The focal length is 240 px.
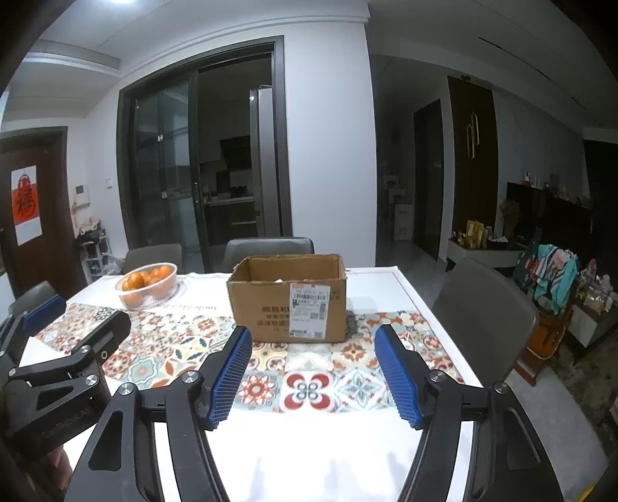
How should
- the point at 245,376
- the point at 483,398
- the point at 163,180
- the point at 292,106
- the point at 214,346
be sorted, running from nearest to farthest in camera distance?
the point at 483,398
the point at 245,376
the point at 214,346
the point at 292,106
the point at 163,180

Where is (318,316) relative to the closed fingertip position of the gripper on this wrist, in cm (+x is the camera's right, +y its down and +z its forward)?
(1.0, 6.3, 33.1)

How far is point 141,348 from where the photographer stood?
1.477 feet

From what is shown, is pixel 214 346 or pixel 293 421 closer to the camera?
pixel 293 421

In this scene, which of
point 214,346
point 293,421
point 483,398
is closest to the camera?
point 483,398

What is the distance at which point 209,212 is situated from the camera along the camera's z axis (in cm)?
349.1

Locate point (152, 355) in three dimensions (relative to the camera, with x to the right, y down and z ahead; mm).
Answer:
(-373, 208, 435)

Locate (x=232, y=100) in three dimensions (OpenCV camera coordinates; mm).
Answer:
(-1267, -2615, 2935)

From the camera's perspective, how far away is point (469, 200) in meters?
2.179

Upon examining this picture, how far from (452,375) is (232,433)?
1.304 feet

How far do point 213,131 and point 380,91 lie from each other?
2.680 metres

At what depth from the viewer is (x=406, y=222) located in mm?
3516

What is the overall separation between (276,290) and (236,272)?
0.116 meters

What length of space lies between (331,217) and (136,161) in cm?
178.9

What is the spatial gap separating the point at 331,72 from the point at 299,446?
1.828 meters

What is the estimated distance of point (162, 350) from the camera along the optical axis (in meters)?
0.453

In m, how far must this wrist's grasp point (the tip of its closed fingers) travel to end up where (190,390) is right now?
0.076

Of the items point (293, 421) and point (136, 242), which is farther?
point (136, 242)

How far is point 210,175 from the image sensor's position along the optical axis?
11.744 feet

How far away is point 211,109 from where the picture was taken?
2978 mm

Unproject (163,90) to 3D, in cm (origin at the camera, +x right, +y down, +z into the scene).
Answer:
(-126.2, -148.5, 130.5)

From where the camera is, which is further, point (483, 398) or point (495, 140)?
point (495, 140)

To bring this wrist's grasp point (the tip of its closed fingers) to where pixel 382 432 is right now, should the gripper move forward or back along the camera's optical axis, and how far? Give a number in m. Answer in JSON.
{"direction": "forward", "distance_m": 0.151}

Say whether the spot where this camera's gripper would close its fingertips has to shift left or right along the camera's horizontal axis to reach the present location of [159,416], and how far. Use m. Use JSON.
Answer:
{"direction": "left", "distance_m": 0.058}

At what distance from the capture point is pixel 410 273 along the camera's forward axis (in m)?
2.532

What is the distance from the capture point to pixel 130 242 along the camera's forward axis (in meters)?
1.707

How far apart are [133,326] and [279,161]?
4.343ft
